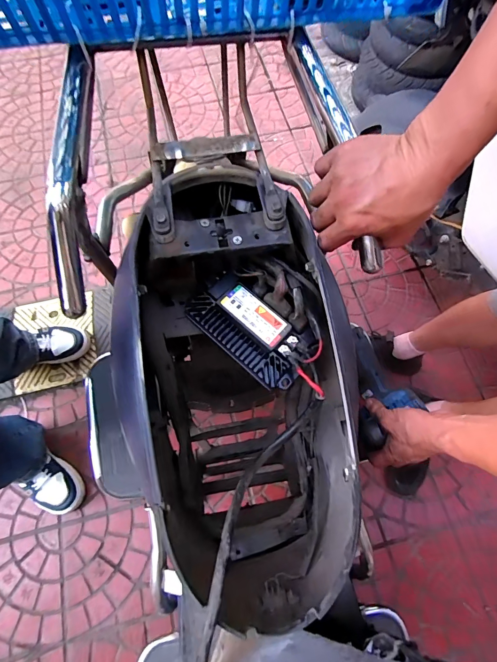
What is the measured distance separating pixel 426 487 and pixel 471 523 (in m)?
0.14

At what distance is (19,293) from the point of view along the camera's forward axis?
1.15 m

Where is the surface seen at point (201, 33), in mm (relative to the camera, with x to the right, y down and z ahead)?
(-50, -321, 368)

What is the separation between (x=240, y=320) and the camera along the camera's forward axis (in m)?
0.42

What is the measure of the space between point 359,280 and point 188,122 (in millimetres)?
1013

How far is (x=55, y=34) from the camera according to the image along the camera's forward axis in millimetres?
345

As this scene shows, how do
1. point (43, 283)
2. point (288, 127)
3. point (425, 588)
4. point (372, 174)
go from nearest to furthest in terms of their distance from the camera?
point (372, 174)
point (425, 588)
point (43, 283)
point (288, 127)

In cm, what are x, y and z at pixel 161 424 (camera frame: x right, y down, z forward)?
(-14.4, 15.6, 56.8)

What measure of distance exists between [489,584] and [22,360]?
1.34 meters

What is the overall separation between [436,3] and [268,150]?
3.480ft

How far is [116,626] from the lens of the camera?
81.6cm

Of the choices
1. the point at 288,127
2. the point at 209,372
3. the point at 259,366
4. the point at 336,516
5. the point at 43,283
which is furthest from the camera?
the point at 288,127

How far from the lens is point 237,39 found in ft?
1.28

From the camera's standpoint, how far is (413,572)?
2.844ft

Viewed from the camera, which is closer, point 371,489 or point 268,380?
point 268,380

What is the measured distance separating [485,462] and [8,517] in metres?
1.09

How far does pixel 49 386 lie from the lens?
1020mm

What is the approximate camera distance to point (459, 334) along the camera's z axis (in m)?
0.79

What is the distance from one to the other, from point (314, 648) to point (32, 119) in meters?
1.96

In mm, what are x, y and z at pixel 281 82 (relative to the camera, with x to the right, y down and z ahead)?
(146, -1108, 1524)

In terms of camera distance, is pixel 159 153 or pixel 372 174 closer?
pixel 372 174

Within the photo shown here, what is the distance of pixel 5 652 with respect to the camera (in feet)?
2.61

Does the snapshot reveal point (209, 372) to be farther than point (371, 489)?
No
